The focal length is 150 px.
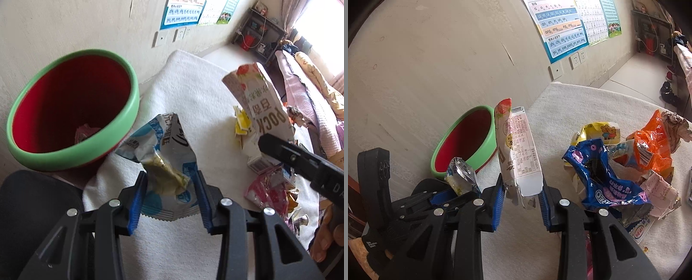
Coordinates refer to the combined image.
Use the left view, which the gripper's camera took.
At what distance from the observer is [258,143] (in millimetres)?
131

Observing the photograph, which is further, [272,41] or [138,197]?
[272,41]

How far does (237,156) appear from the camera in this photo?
0.754 feet

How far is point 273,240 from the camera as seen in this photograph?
0.043 m

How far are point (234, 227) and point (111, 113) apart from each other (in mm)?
374

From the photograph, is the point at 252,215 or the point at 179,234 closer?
the point at 252,215

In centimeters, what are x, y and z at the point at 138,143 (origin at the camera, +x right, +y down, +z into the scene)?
(-2.5, 0.2, 10.7)

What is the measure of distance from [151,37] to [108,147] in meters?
0.580

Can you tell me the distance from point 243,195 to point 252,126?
11.1 cm

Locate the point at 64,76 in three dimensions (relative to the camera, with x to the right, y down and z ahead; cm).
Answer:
(-22.8, -13.4, 22.7)

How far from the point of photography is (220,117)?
26.1 centimetres

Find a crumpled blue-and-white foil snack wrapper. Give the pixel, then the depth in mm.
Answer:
(159, 152), 107 mm

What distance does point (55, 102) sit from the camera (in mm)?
244

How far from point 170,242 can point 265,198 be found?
160 mm

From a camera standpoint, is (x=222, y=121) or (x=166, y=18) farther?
(x=166, y=18)

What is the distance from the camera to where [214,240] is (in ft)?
0.514

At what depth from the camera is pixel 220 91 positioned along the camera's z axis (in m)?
0.303

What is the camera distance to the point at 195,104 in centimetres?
25.9
